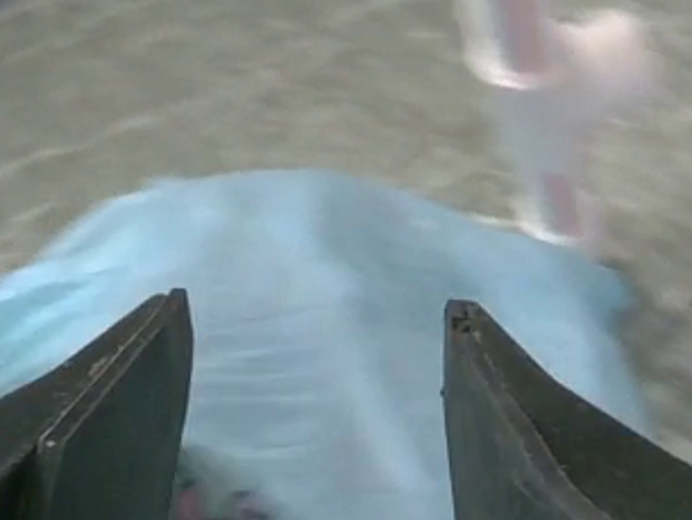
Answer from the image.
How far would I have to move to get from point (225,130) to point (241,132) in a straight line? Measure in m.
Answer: 0.011 m.
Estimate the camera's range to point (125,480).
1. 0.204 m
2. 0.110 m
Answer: 2. 0.110 m
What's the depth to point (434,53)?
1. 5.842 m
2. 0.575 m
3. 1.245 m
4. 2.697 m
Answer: 2. 0.575 m
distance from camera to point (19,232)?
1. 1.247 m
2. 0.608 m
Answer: 2. 0.608 m
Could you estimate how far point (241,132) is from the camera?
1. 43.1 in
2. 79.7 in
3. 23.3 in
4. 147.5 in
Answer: 3. 23.3 in
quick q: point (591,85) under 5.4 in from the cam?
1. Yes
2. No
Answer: 2. No
